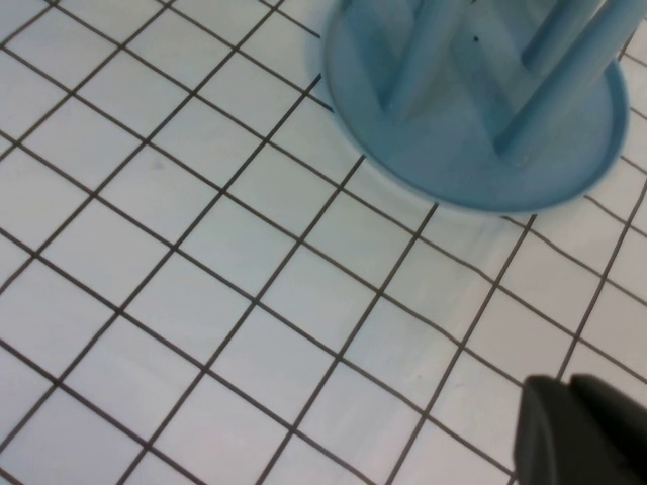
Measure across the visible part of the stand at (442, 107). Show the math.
Physical span: about 18.3 cm
Endpoints: (333, 107), (629, 107)
Span in pixels = 629 - 333 = 296 px
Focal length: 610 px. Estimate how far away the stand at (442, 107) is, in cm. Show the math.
Depth = focal length * physical span / span in pixels = 610 * 18.3 / 296 = 37.7 cm
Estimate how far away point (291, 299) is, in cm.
30.3
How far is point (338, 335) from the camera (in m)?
0.30
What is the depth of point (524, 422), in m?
0.12
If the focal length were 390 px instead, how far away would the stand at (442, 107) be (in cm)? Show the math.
Depth = focal length * physical span / span in pixels = 390 * 18.3 / 296 = 24.1 cm
